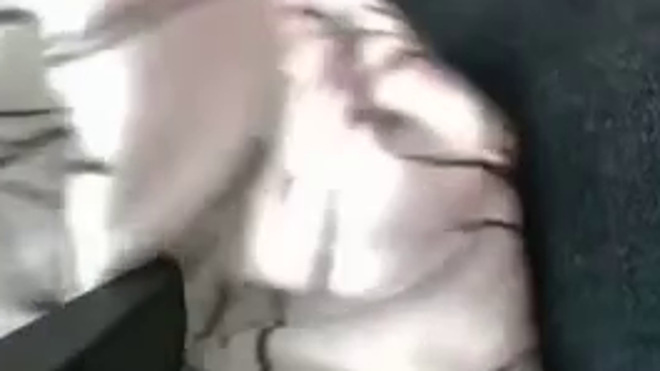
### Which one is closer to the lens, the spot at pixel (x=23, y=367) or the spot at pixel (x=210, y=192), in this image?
spot at pixel (x=23, y=367)

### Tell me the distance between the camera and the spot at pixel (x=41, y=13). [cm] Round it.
10

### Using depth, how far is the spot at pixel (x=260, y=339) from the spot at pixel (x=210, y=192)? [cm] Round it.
2

